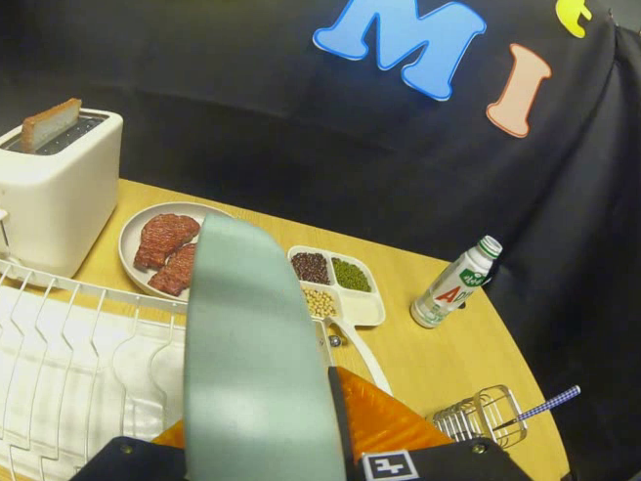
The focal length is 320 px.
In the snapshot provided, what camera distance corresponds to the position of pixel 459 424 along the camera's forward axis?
29.7cm

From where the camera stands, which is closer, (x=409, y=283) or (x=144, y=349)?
(x=144, y=349)

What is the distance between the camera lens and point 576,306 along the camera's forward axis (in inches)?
29.28

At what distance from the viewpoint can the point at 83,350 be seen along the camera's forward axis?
230 millimetres

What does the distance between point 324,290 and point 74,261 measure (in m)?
0.343

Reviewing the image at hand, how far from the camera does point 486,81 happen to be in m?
0.633

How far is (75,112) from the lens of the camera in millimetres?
282

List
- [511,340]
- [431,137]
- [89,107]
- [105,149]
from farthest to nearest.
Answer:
[431,137]
[511,340]
[89,107]
[105,149]

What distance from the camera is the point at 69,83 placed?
39.4 centimetres

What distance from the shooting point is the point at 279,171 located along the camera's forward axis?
2.169 feet

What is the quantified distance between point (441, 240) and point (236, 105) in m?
0.699

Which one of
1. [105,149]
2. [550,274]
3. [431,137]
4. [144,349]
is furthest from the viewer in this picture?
[550,274]

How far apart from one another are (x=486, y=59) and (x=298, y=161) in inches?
22.42

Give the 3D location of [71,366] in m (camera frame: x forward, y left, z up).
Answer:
(0.210, 0.233, -0.135)

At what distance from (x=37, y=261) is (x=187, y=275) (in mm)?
182

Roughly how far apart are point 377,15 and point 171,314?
696mm

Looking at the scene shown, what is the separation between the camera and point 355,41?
513 millimetres

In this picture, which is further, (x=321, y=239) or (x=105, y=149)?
(x=321, y=239)

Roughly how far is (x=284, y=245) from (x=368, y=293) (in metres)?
0.167

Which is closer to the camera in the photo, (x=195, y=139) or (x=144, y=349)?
(x=144, y=349)

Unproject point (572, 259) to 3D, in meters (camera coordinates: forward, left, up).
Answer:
(0.780, -0.797, -0.063)

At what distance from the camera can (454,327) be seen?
1.808 feet

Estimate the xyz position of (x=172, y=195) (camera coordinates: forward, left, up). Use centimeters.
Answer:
(51.2, 25.7, 9.2)
